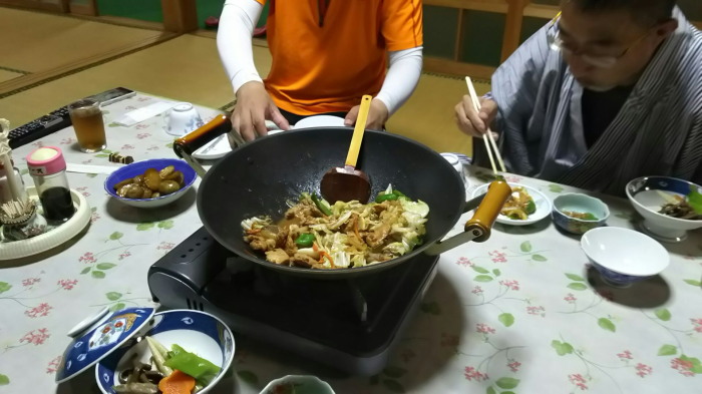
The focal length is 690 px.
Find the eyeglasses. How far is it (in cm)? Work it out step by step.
Pixel: (580, 52)
Endpoints: (548, 38), (623, 56)
Size in pixels = sqrt((623 - 548)^2 + (56 - 38)^2) = 77 px
Actual size ≈ 11.3 cm
Distance from the camera = focal length * actual size / size in pixels = 690 * 11.3 / 77 = 101.3 cm
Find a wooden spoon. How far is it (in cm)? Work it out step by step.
Pixel: (349, 173)
Endpoints: (341, 201), (368, 95)
Size in pixels = sqrt((368 - 341)^2 + (201 - 95)^2) = 109 px
Actual size ≈ 14.6 cm
Distance from the camera = focal length * actual size / size in pixels = 690 * 14.6 / 109 = 92.4 cm
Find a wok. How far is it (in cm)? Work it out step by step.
Pixel: (304, 170)
Endpoints: (178, 152), (505, 198)
Size in pixels = sqrt((505 - 178)^2 + (198 - 152)^2) = 330 px
Actual size ≈ 43.0 cm
Distance from the camera = focal length * actual size / size in pixels = 690 * 43.0 / 330 = 89.9 cm
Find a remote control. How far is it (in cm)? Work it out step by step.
Pixel: (60, 118)
Endpoints: (10, 140), (130, 89)
Size in pixels = sqrt((130 - 10)^2 + (140 - 89)^2) = 130 px
Actual size ≈ 22.6 cm
Distance from the camera = focal length * actual size / size in pixels = 690 * 22.6 / 130 = 120.0 cm
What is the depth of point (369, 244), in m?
0.819
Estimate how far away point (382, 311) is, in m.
0.744
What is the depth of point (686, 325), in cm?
80.6
